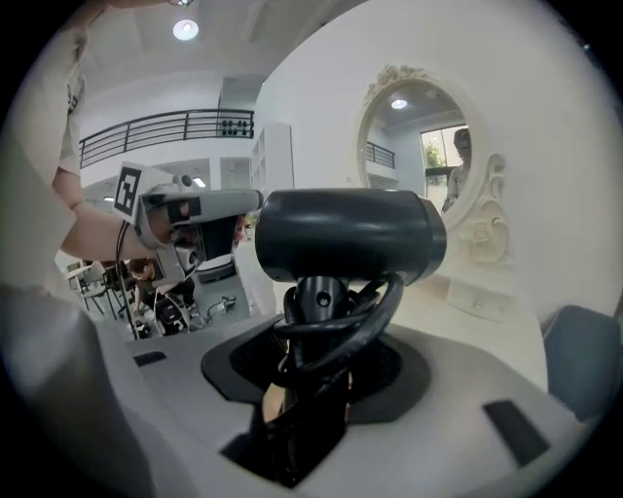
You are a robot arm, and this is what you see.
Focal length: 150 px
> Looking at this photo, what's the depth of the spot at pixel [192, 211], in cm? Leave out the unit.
12.1
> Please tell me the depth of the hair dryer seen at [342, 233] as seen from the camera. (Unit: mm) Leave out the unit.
79
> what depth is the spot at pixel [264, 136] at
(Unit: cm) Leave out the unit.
116.6
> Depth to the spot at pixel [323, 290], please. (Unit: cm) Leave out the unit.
8.3
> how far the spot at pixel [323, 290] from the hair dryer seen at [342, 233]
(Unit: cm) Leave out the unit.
3.4
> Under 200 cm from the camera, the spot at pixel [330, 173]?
Yes
